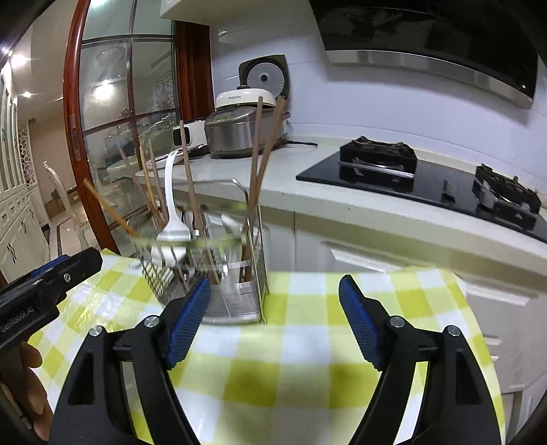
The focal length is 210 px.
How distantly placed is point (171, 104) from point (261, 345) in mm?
1280

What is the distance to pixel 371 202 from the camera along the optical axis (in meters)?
0.338

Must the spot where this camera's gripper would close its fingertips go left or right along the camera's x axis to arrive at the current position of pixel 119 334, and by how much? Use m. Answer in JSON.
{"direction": "left", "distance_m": 0.069}

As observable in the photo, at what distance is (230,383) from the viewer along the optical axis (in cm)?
18.4

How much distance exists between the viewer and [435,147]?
62.3cm

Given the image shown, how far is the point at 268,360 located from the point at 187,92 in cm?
132.7

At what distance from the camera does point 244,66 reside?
782 millimetres

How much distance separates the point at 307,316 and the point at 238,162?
538mm

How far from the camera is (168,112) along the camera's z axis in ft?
3.202

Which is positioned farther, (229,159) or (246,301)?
(229,159)

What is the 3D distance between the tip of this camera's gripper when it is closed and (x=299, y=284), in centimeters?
20.0

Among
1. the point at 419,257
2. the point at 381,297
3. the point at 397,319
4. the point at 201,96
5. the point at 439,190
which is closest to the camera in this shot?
the point at 397,319

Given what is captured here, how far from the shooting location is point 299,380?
0.608 feet

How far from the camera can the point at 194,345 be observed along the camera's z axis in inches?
8.94

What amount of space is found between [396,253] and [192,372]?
0.385 meters

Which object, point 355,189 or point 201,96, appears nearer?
point 355,189

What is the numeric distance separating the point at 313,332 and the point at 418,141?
32.39 inches

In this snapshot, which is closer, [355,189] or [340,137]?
[355,189]

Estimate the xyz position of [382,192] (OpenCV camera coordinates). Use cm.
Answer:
(20.8, -6.6, 36.7)

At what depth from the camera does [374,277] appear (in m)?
0.314

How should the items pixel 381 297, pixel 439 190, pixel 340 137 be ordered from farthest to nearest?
1. pixel 340 137
2. pixel 439 190
3. pixel 381 297

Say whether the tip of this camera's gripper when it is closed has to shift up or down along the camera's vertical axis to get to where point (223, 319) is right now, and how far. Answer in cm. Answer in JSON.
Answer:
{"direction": "down", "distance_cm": 7.9}

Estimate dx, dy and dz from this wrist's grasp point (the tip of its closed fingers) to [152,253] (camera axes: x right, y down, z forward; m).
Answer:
(-0.131, -0.007, 0.066)

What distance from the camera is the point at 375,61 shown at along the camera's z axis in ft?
1.734

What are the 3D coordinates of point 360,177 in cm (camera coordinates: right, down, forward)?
(19.3, -11.1, 44.2)

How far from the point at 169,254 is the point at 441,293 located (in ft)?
1.297

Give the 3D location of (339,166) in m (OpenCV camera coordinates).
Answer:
(0.169, -0.158, 0.522)
